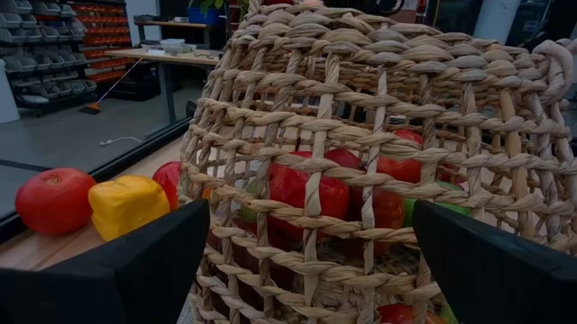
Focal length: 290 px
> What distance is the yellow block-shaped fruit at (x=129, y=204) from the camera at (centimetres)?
30.3 cm
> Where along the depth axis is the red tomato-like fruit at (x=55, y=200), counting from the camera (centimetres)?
31.2 cm
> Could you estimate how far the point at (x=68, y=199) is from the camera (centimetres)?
32.0 cm
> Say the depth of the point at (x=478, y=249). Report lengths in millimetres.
77 mm
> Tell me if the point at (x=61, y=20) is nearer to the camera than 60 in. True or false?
false
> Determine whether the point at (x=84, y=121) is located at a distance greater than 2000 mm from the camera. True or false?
true
